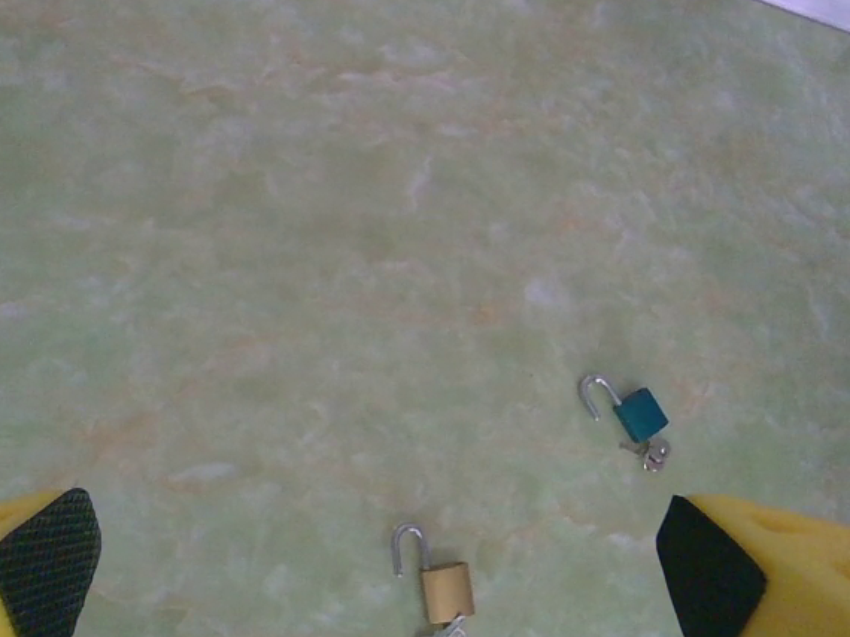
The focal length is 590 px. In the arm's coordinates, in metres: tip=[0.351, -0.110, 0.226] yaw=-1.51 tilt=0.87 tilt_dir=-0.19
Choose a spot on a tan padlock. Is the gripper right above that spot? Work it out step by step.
Tan padlock: pixel (448, 588)
Going straight down, the gripper lands at: (258, 493)
Offset right in the picture ~ 0.097 m
Offset up in the picture ~ -0.044 m
Picture right, in the arm's axes = (cos(yaw), sin(yaw)) = (cos(-1.51), sin(-1.51)) = (0.061, -0.998)
Picture up, in the arm's axes = (-sin(yaw), cos(yaw)) = (0.998, 0.061)
Move = offset right * picture right + offset up * picture up = 0.097 * (0.061, -0.998) + (-0.044) * (0.998, 0.061) = (-0.038, -0.099) m
Target = tip + move = (0.351, -0.110) + (-0.038, -0.099) = (0.313, -0.209) m
Distance to move = sqrt((-0.038)**2 + (-0.099)**2) = 0.106 m
Lined up (within 0.02 m)? 0.106 >= 0.02, so no
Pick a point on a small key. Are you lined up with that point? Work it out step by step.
Small key: pixel (655, 455)
Going straight down, the gripper lands at: (258, 493)
Offset right in the picture ~ 0.232 m
Offset up in the picture ~ 0.026 m
Picture right, in the arm's axes = (cos(yaw), sin(yaw)) = (cos(-1.51), sin(-1.51)) = (0.061, -0.998)
Picture up, in the arm's axes = (-sin(yaw), cos(yaw)) = (0.998, 0.061)
Move = offset right * picture right + offset up * picture up = 0.232 * (0.061, -0.998) + 0.026 * (0.998, 0.061) = (0.040, -0.230) m
Target = tip + move = (0.351, -0.110) + (0.040, -0.230) = (0.391, -0.340) m
Distance to move = sqrt(0.040**2 + (-0.230)**2) = 0.233 m
Lined up (within 0.02 m)? 0.233 >= 0.02, so no
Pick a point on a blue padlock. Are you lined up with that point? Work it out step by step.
Blue padlock: pixel (640, 415)
Going straight down, the gripper lands at: (258, 493)
Offset right in the picture ~ 0.219 m
Offset up in the picture ~ 0.048 m
Picture right, in the arm's axes = (cos(yaw), sin(yaw)) = (cos(-1.51), sin(-1.51)) = (0.061, -0.998)
Picture up, in the arm's axes = (-sin(yaw), cos(yaw)) = (0.998, 0.061)
Move = offset right * picture right + offset up * picture up = 0.219 * (0.061, -0.998) + 0.048 * (0.998, 0.061) = (0.061, -0.216) m
Target = tip + move = (0.351, -0.110) + (0.061, -0.216) = (0.412, -0.326) m
Distance to move = sqrt(0.061**2 + (-0.216)**2) = 0.224 m
Lined up (within 0.02 m)? 0.224 >= 0.02, so no
